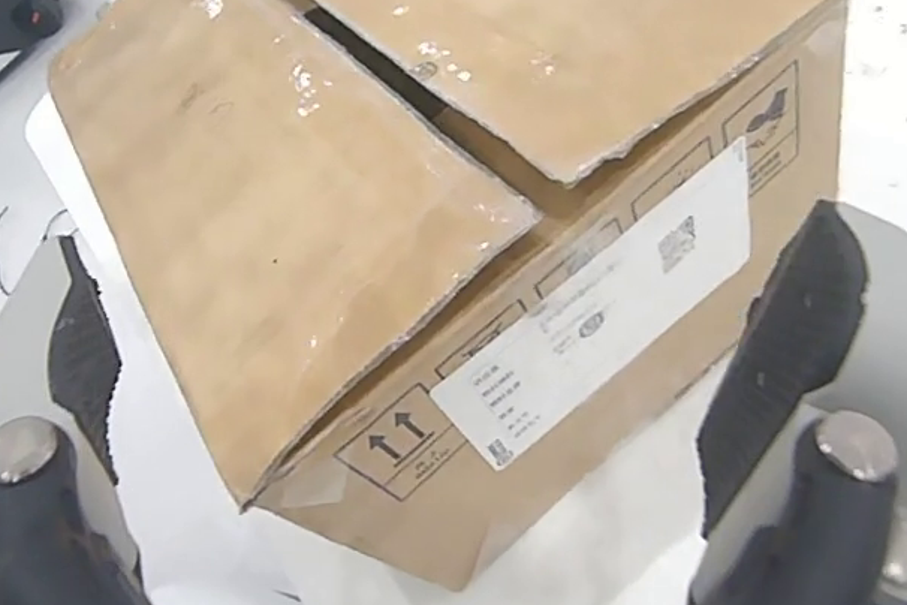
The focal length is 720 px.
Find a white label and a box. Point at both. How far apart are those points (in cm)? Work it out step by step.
White label: pixel (684, 247), depth ≈ 25.1 cm
Box: pixel (458, 154), depth ≈ 22.6 cm
Offset across the image ≈ 8.6 cm
Depth offset = 25.1 - 22.6 = 2.5 cm
Straight-line distance = √(offset across the image² + depth offset²) = √(8.6² + 2.5²) = 9.0 cm
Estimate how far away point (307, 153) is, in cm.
25.6
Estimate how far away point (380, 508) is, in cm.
23.4
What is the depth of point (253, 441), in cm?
20.3
